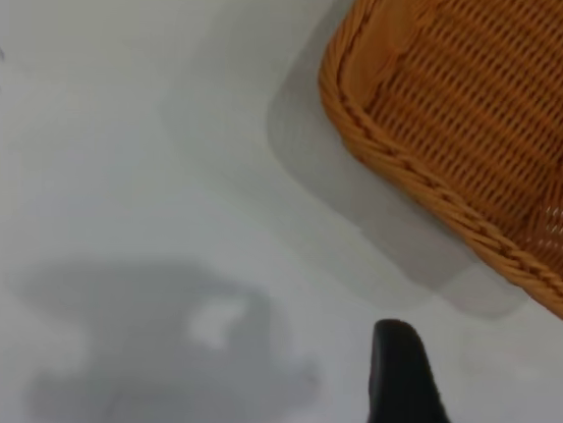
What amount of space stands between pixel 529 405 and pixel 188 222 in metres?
0.236

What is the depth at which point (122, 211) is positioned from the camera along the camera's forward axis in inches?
14.05

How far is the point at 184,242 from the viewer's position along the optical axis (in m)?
0.360

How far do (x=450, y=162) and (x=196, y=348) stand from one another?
0.629 ft

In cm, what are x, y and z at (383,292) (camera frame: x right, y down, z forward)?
(6.2, 4.9, 37.8)

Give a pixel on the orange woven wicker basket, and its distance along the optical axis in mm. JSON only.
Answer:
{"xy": [474, 104], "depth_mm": 398}

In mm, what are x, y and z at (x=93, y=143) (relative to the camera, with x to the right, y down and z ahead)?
(-108, -39, 360)

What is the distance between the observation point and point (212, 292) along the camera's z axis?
0.359 meters

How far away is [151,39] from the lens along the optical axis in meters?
0.376

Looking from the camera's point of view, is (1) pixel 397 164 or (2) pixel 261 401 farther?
(2) pixel 261 401

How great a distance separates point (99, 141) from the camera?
0.361 meters

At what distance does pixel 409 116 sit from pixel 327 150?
5.6 centimetres

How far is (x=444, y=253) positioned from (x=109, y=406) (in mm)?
216

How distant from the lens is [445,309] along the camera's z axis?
384 mm

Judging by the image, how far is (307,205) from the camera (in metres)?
0.377

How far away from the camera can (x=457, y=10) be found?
40.7cm

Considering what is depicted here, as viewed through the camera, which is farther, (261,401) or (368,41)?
(261,401)
